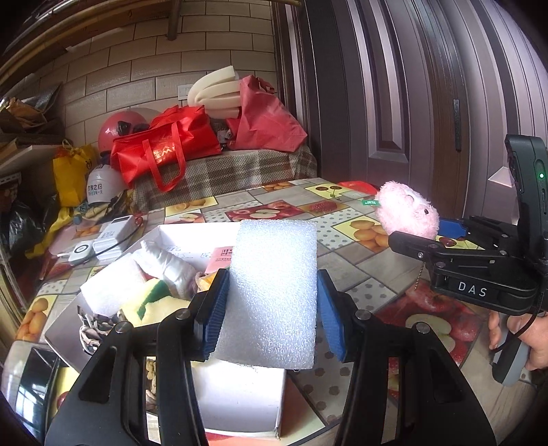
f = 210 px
Input: Need depth of the point at <393, 329> from the camera. Answer in cm.
Output: 6.9
Input: Quick one: the point at <204, 218> nearer the lens than the point at <249, 157>? True or false?
Output: true
Input: From the camera, how far is the point at <216, 384>? Answer in cm.
Output: 13.2
Input: What's the depth to the point at <121, 168>? Answer in cm.
Output: 59.8
Input: the point at <411, 88> or the point at <348, 113> nearer to camera
Output: point at <411, 88>
Input: The point at <411, 88> and the point at <348, 113>: distance? Answer in cm.
Output: 36.6
